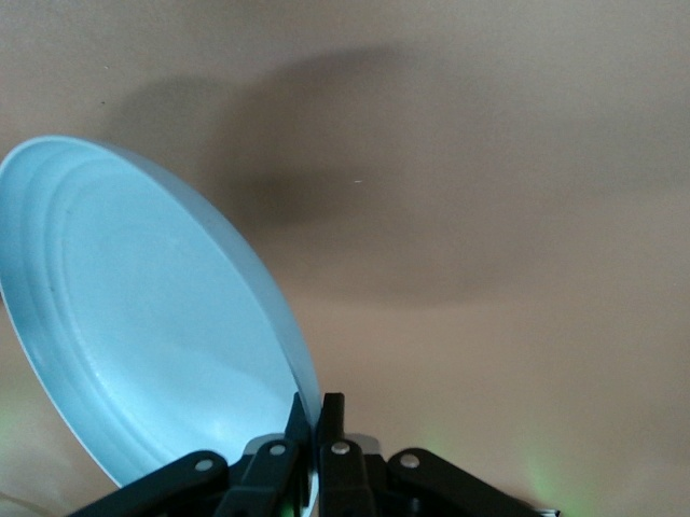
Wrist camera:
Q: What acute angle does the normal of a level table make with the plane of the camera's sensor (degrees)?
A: roughly 52 deg
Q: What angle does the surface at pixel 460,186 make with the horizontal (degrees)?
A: roughly 0 deg
